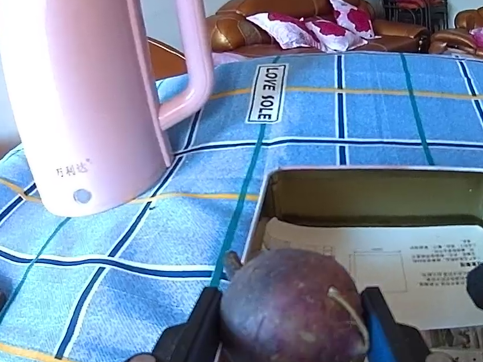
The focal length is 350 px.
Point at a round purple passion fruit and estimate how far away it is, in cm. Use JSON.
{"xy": [292, 318], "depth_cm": 9.2}
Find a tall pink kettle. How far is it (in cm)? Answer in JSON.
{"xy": [92, 122], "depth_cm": 23.4}
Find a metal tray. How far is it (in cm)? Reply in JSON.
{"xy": [315, 197], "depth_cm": 22.2}
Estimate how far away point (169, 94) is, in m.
0.394
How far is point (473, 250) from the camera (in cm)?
20.2
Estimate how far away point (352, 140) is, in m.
0.316
